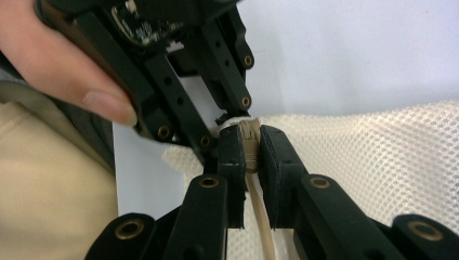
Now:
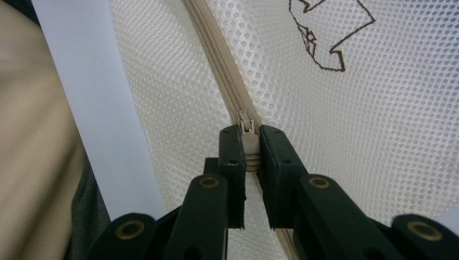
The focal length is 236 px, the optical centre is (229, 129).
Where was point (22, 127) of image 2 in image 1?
out of view
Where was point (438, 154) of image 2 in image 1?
out of view
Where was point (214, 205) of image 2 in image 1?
on the gripper
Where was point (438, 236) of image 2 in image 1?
on the gripper
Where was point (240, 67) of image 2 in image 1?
out of view
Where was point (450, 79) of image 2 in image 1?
out of view
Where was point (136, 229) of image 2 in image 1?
on the gripper
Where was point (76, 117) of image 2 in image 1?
out of view
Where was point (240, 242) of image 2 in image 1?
out of view
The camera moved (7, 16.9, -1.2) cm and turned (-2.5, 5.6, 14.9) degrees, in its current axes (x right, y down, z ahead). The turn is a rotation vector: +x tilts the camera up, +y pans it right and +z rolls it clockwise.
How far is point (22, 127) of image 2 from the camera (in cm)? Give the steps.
In image 1: out of view, so can't triangulate
Depth by eye ≈ 19.1 cm
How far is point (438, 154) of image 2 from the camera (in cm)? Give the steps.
In image 1: out of view, so can't triangulate
Depth by eye ≈ 13.3 cm
